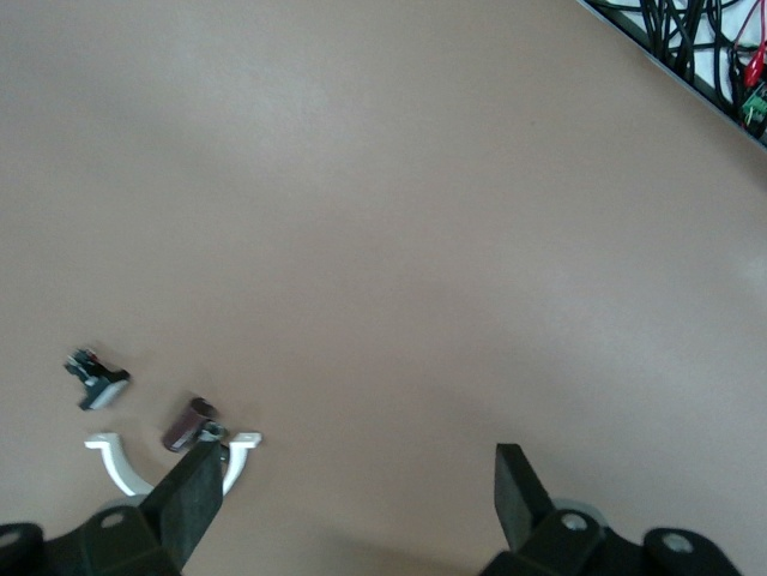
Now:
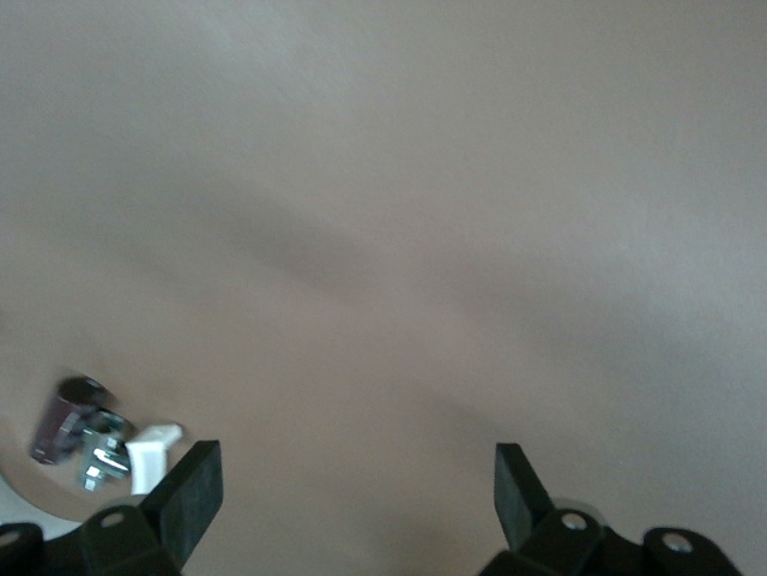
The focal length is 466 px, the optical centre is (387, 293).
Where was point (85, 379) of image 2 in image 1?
[202, 400]
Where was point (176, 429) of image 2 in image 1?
[258, 435]
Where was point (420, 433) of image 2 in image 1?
[409, 446]
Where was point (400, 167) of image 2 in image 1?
[415, 297]
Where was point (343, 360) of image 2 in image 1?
[369, 400]
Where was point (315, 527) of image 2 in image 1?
[337, 502]
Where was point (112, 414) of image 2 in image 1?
[216, 423]
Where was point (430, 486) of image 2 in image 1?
[412, 478]
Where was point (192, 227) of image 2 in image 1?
[289, 315]
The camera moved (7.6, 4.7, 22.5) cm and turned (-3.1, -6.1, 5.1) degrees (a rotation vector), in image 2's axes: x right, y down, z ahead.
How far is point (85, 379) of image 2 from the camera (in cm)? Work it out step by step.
In image 1: (202, 400)
Lens distortion: small
Without the rotation = (202, 400) rotated by (3.1, 6.1, -5.1) degrees = (268, 384)
Disparity in x = 268 - 85 = 183 px
Pixels from centre = 268 - 387 = -119 px
Depth = (focal length * move right - pixels from centre * move ahead) / disparity = (466 * 7.6 - (-119) * 22.5) / 183 = (3541.6 - (-2677.5)) / 183 = 6219.1 / 183 = 34.0 cm
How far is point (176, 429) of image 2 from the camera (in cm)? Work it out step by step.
In image 1: (258, 435)
Lens distortion: small
Without the rotation = (258, 435) rotated by (3.1, 6.1, -5.1) degrees = (323, 413)
Disparity in x = 323 - 176 = 147 px
Pixels from centre = 323 - 387 = -64 px
Depth = (focal length * move right - pixels from centre * move ahead) / disparity = (466 * 7.6 - (-64) * 22.5) / 147 = (3541.6 - (-1440)) / 147 = 4981.6 / 147 = 33.9 cm
